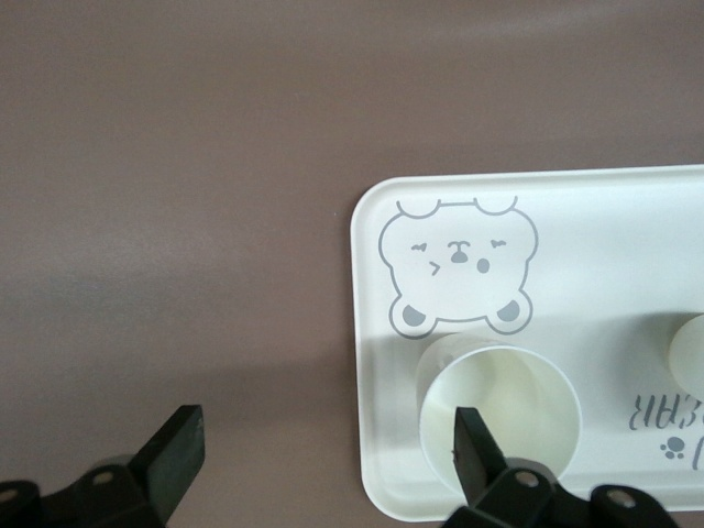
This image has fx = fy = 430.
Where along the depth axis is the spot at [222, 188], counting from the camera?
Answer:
approximately 28.1 cm
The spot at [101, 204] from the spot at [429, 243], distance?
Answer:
approximately 21.9 cm
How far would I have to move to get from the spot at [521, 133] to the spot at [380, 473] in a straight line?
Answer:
approximately 24.2 cm
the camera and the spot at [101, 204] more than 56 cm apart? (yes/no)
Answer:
no
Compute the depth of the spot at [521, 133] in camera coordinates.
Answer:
approximately 27.8 cm
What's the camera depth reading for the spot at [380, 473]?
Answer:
approximately 28.0 cm
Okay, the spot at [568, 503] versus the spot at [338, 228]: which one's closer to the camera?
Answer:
the spot at [568, 503]
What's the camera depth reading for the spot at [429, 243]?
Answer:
approximately 27.9 cm
